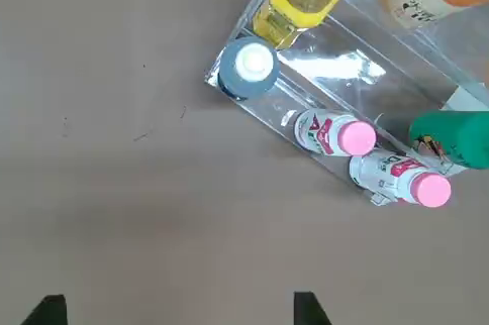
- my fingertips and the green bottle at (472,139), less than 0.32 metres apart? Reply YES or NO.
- NO
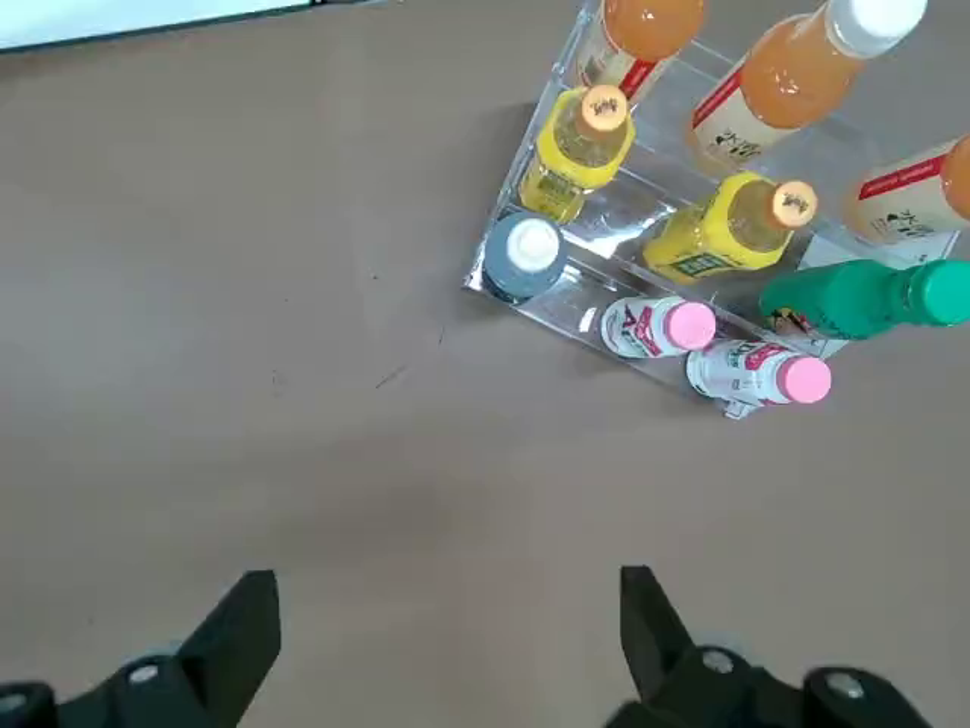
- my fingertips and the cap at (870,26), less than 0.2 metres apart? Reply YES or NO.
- NO
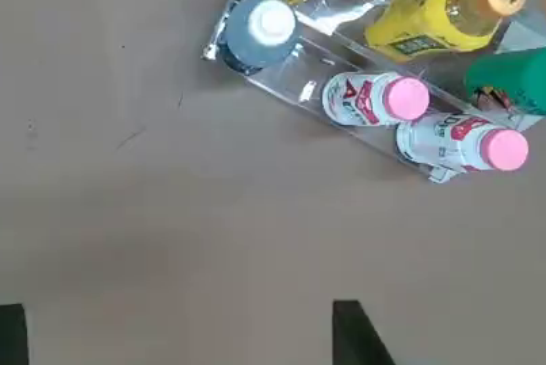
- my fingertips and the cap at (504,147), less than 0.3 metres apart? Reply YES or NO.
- NO
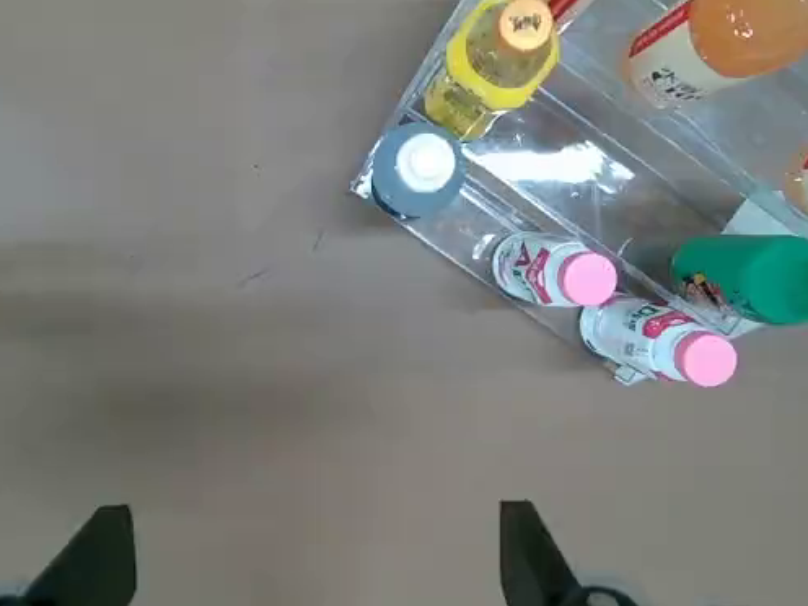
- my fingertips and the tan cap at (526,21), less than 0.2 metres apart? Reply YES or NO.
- NO
